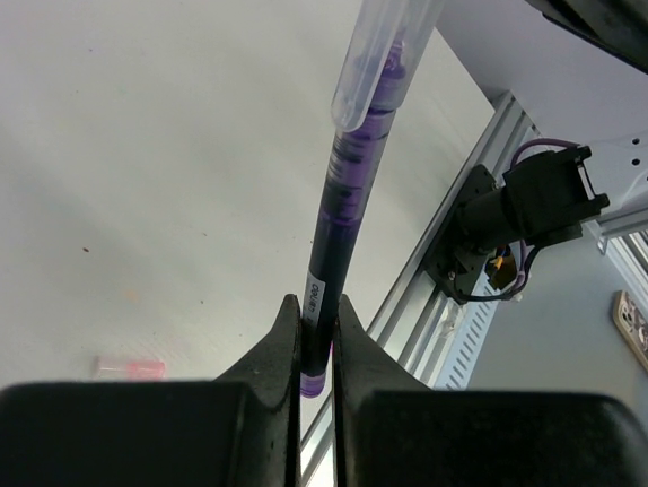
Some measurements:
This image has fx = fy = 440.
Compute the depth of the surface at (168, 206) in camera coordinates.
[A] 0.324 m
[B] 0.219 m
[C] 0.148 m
A
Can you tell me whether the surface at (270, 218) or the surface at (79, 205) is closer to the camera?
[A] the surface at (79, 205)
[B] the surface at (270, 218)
A
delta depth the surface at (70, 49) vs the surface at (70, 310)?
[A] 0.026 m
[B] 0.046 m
B
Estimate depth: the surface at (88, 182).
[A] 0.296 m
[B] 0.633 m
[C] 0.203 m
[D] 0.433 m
A
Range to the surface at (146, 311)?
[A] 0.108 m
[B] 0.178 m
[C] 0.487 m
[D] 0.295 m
D
